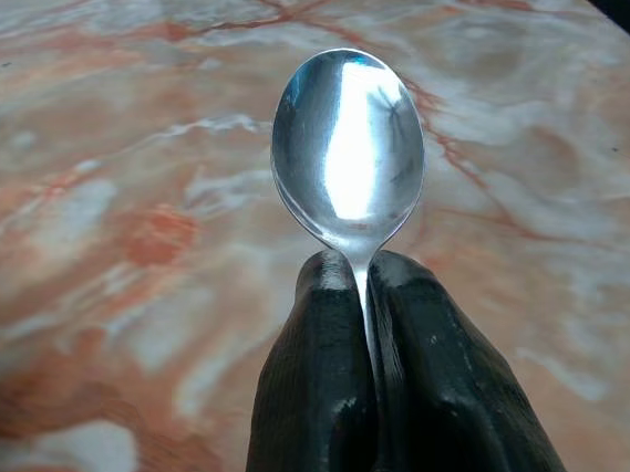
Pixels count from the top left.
1. What's the camera depth reading for the surface at (x=575, y=84)?
33.7 cm
2. Locate the metal spoon with one point.
(x=347, y=143)
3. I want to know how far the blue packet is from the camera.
This photo doesn't show any blue packet.
